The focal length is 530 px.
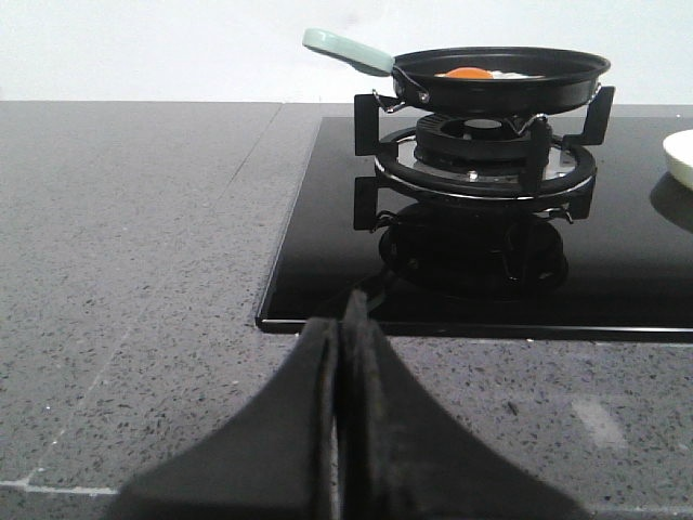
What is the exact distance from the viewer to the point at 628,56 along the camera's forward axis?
67.4 centimetres

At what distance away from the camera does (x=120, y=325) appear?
25.3cm

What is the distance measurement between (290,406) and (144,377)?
0.530 ft

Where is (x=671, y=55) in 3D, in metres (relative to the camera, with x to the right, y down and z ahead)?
(0.407, -0.226, 0.672)

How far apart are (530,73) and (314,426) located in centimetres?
45.7

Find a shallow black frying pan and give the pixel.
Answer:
(497, 78)

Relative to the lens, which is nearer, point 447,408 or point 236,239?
point 447,408

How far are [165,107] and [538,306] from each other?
0.566m

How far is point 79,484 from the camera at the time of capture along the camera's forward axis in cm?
17.3

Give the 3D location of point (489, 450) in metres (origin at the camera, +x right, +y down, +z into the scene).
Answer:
(0.019, 0.028, 0.070)

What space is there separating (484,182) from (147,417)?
276 millimetres

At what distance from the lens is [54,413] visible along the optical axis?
0.202 m

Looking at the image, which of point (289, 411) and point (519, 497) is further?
point (289, 411)

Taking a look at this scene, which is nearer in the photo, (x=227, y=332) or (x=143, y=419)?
(x=143, y=419)

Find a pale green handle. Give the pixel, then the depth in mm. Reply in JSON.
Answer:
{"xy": [347, 47], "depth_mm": 332}

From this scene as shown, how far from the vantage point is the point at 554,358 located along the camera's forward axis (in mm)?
230

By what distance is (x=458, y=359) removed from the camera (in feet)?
0.752

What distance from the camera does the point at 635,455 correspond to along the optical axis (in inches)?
7.19

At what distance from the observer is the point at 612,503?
0.545 ft
